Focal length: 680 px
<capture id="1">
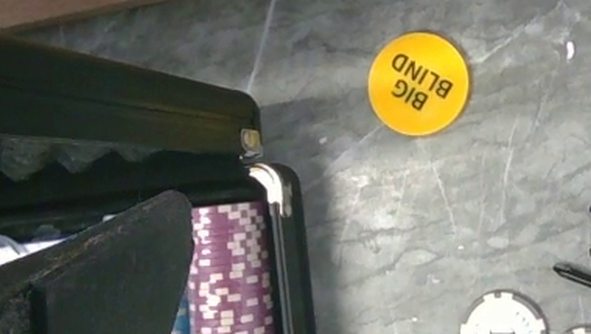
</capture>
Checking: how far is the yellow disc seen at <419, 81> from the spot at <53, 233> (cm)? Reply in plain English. The vector from the yellow disc seen at <419, 81> to the spot at <53, 233> has a length of 20.7 centimeters.
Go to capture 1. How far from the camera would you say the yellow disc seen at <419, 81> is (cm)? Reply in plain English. From where the picture was taken, the yellow disc seen at <419, 81> is about 32.1 centimeters away.
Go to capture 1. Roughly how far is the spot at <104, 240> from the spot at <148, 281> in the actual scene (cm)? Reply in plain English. Straight-line distance, the spot at <104, 240> to the spot at <148, 281>: 1.8 centimeters.
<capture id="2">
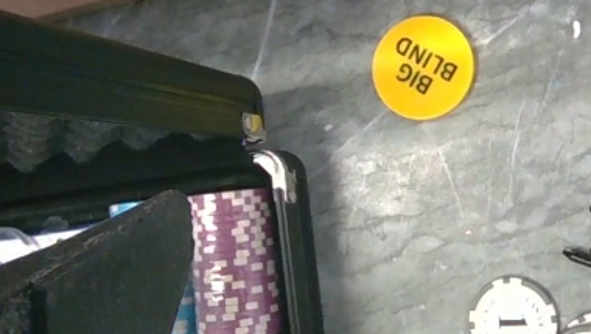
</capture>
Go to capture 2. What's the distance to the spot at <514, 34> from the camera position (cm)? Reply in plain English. From where the picture was taken, the spot at <514, 34> is about 30.0 centimeters away.
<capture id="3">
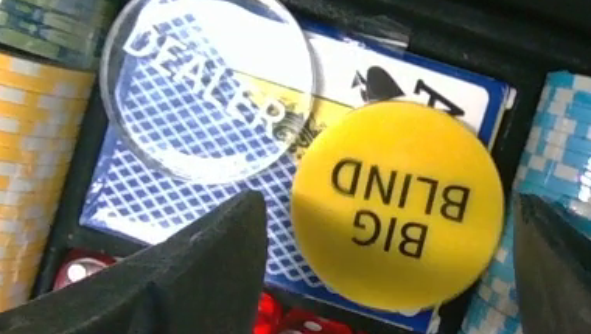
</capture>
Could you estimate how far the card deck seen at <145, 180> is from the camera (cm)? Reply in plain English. The depth of the card deck seen at <145, 180> is 17.3 centimeters.
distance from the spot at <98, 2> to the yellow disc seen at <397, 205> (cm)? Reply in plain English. Measured point to point, the spot at <98, 2> and the yellow disc seen at <397, 205> are 8.4 centimeters apart.
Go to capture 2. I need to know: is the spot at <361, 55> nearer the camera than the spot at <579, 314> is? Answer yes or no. No
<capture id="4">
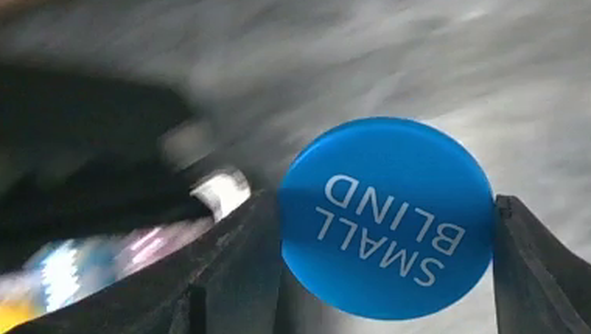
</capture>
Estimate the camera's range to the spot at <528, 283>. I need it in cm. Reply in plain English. The camera depth at the spot at <528, 283> is 9.0 centimeters.
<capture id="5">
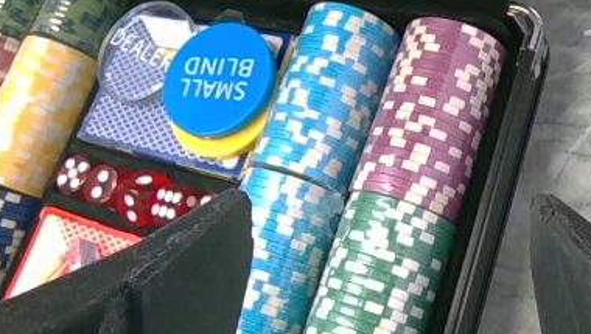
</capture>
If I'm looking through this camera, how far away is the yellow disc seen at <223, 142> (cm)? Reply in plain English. Seen from the camera, the yellow disc seen at <223, 142> lies at a depth of 27.8 centimeters.
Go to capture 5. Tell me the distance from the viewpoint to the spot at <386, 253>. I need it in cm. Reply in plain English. The spot at <386, 253> has a depth from the camera of 21.7 centimeters.
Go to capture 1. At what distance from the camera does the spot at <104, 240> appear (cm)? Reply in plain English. Along the camera's viewing axis, the spot at <104, 240> is 11.7 centimeters out.
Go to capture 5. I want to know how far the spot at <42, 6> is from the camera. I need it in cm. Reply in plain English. The z-distance from the camera to the spot at <42, 6> is 34.0 centimeters.
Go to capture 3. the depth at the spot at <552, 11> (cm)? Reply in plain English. The z-distance from the camera to the spot at <552, 11> is 14.3 centimeters.
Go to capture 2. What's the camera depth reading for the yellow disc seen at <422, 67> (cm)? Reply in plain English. The camera sees the yellow disc seen at <422, 67> at a depth of 31.5 centimeters.
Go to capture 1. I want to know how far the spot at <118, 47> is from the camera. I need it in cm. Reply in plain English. The spot at <118, 47> sits 40.1 centimeters from the camera.
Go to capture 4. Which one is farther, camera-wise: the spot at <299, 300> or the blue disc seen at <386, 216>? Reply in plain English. Between the spot at <299, 300> and the blue disc seen at <386, 216>, the more distant from the lens is the spot at <299, 300>.
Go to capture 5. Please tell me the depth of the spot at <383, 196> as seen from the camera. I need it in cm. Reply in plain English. The z-distance from the camera to the spot at <383, 196> is 22.3 centimeters.
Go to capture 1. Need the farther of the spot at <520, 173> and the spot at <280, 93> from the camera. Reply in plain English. When the spot at <520, 173> and the spot at <280, 93> are compared by camera distance, the farther is the spot at <280, 93>.
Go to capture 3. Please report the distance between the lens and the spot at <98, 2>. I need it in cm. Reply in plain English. The distance from the camera to the spot at <98, 2> is 16.4 centimeters.
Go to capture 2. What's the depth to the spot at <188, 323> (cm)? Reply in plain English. Seen from the camera, the spot at <188, 323> lies at a depth of 33.3 centimeters.
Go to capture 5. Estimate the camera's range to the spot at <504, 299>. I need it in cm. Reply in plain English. From the look of it, the spot at <504, 299> is 24.0 centimeters from the camera.
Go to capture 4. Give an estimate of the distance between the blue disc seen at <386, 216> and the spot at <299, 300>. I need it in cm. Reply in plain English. The actual distance between the blue disc seen at <386, 216> and the spot at <299, 300> is close to 13.9 centimeters.
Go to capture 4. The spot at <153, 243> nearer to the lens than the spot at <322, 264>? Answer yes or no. No
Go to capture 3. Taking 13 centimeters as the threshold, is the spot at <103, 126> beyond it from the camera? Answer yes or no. Yes
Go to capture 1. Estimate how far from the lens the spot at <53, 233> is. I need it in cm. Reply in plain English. The range from the camera to the spot at <53, 233> is 38.0 centimeters.
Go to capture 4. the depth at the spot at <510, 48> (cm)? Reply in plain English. The spot at <510, 48> sits 23.3 centimeters from the camera.
